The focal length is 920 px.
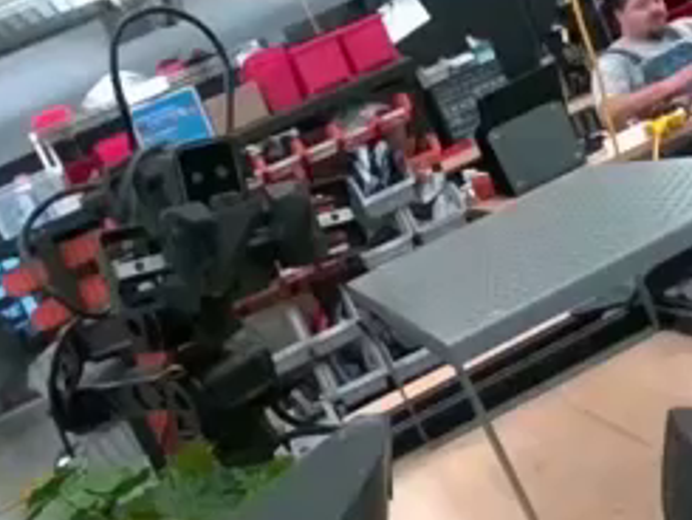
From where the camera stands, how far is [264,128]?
223.2 cm

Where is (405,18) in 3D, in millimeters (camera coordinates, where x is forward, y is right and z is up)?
(3916, 264, 1024)

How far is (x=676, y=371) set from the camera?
66.2cm

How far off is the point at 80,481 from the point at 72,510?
0.059ft

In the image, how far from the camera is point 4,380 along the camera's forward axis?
4.616m

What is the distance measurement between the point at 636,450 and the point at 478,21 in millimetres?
3642

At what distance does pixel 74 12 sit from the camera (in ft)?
14.434

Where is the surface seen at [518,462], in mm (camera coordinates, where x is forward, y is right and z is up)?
(637, 123, -143)

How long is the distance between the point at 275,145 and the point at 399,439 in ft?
5.207

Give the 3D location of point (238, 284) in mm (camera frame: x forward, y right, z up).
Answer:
(565, -63, -15)

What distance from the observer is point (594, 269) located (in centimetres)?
43.1

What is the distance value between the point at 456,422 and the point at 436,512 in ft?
0.462

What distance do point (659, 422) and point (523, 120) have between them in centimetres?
171.9

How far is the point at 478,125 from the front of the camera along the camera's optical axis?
2.446 m

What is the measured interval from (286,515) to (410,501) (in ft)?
1.990

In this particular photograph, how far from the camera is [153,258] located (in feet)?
1.887

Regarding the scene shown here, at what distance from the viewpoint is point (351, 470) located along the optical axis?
0.086m

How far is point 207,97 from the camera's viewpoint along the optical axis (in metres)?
2.263
